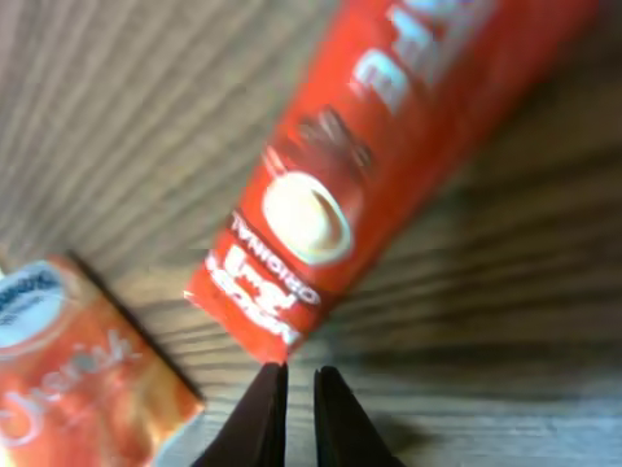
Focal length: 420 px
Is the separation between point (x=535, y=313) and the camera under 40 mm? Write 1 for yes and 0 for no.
0
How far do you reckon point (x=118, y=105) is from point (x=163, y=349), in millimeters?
About 79 mm.
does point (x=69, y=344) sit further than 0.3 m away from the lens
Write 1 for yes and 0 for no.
0
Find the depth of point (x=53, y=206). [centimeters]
About 14.5 cm.
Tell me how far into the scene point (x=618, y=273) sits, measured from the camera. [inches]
About 2.6 in.
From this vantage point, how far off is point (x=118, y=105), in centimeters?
About 11.0 cm.
